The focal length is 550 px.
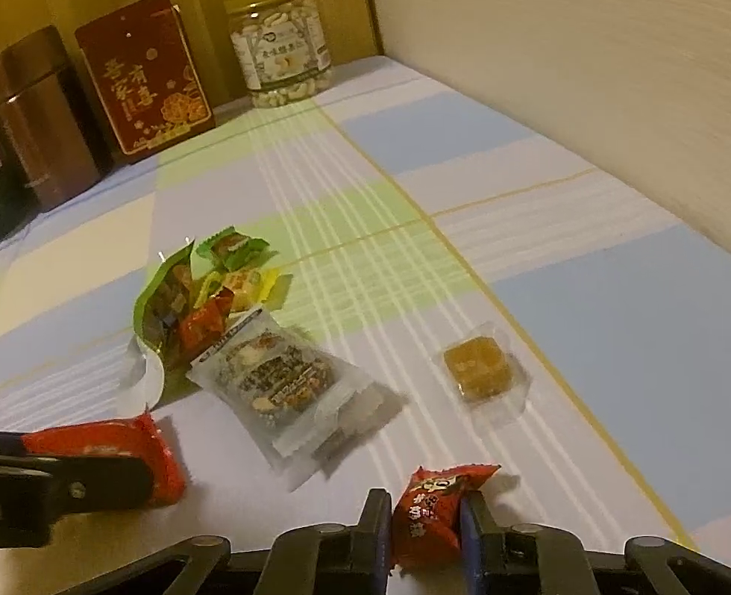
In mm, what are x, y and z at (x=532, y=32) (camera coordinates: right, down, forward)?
(111, -190, 349)

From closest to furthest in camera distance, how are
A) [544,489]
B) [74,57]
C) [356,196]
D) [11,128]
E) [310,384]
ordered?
[544,489], [310,384], [356,196], [11,128], [74,57]

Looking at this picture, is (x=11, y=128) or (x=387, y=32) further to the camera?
(x=387, y=32)

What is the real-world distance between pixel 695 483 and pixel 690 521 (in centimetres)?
1.5

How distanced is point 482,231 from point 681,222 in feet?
0.364

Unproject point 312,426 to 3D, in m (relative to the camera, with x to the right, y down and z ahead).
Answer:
(-0.019, 0.045, 0.193)

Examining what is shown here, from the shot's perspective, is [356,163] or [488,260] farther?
[356,163]

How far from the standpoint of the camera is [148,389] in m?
0.246

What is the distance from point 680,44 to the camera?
0.729ft

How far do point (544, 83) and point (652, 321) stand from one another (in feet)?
0.726

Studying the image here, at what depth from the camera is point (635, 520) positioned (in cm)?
14.9

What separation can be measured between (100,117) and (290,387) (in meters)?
0.540

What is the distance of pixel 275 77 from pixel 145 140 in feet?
0.513

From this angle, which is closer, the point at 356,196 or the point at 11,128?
the point at 356,196

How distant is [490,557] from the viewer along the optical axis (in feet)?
0.290

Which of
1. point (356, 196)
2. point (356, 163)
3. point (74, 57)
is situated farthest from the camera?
point (74, 57)

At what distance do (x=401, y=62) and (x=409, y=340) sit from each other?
1.643 feet

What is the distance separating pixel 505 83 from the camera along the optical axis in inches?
16.55

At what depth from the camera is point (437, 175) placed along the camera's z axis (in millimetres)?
364

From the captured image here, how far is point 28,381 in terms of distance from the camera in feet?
0.989

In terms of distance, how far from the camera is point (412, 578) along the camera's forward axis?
15.2cm

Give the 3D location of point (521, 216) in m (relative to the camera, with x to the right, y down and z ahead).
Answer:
(0.086, -0.046, 0.302)

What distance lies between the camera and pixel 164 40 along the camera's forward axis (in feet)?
1.709
